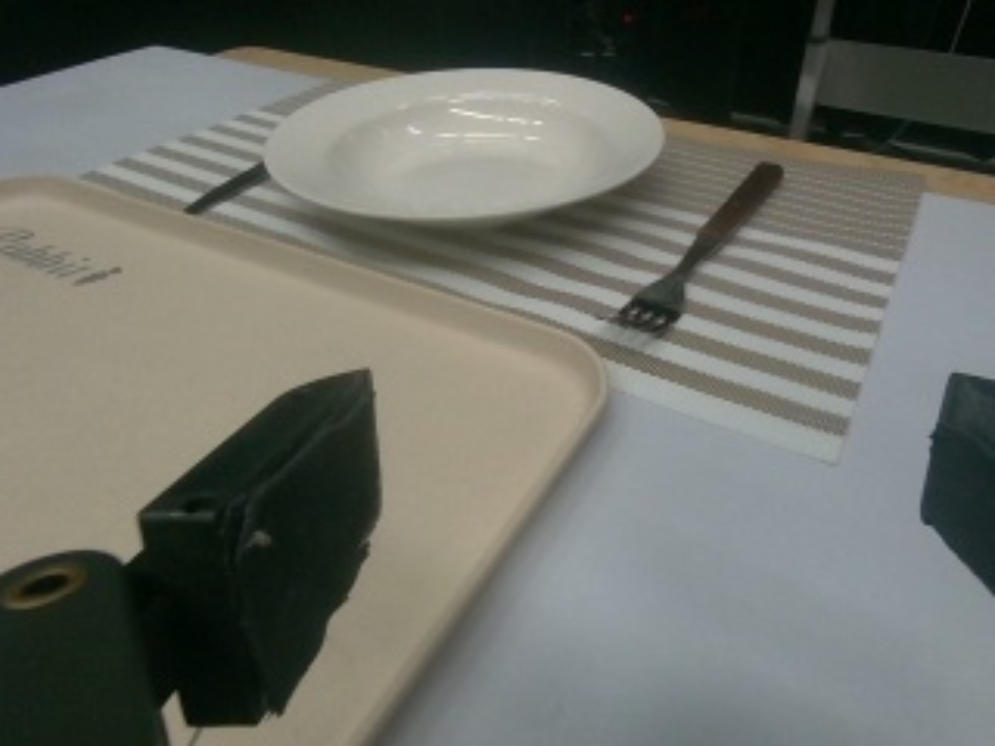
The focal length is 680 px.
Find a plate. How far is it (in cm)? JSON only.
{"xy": [458, 147], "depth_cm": 41.9}
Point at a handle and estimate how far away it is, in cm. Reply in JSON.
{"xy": [760, 181], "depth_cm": 38.2}
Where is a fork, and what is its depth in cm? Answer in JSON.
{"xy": [654, 306], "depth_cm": 29.6}
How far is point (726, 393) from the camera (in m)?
0.257
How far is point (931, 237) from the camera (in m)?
0.351
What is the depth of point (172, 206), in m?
0.373
